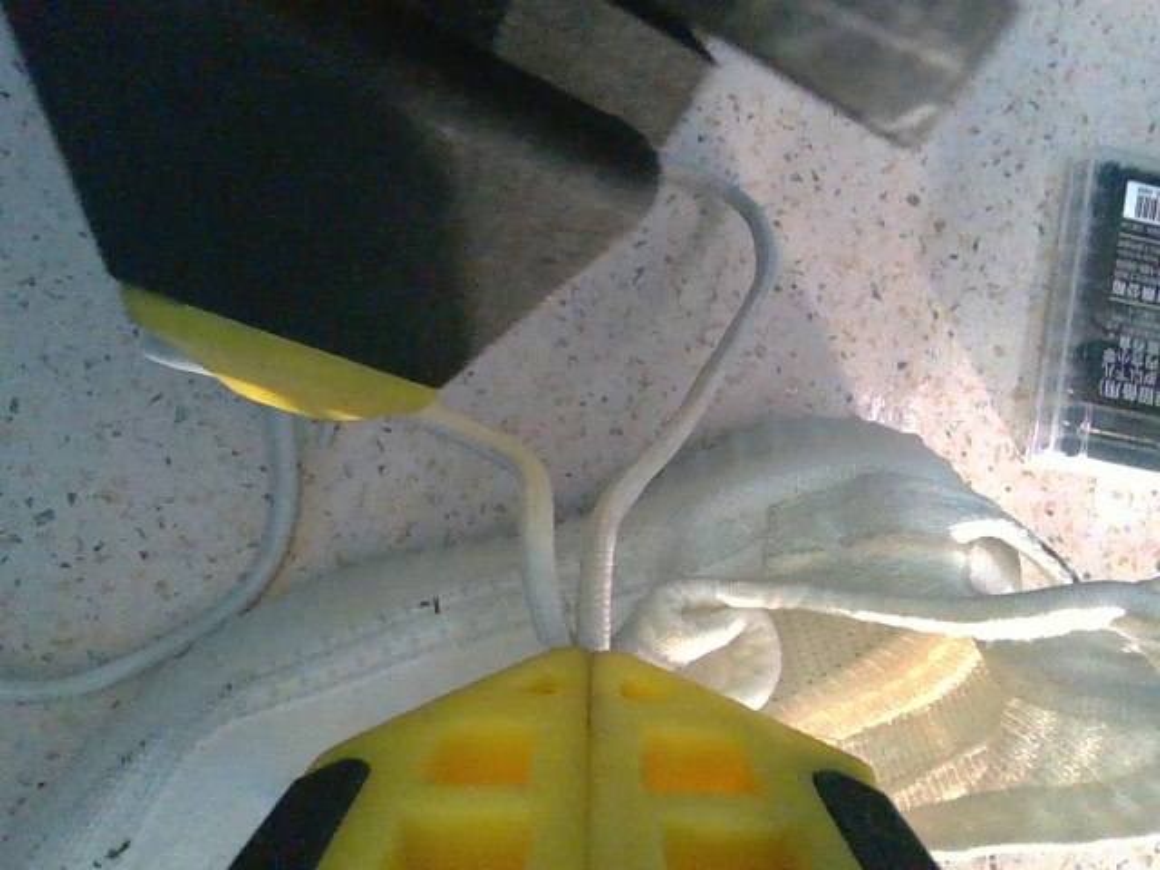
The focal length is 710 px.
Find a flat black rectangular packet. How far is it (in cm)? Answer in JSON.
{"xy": [1106, 309], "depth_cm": 18.8}
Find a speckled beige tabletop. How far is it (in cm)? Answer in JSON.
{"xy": [870, 254], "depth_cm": 19.3}
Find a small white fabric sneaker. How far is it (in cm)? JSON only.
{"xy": [870, 608], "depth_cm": 11.8}
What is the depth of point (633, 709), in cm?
7.3
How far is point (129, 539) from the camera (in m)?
0.171
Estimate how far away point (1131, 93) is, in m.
0.203
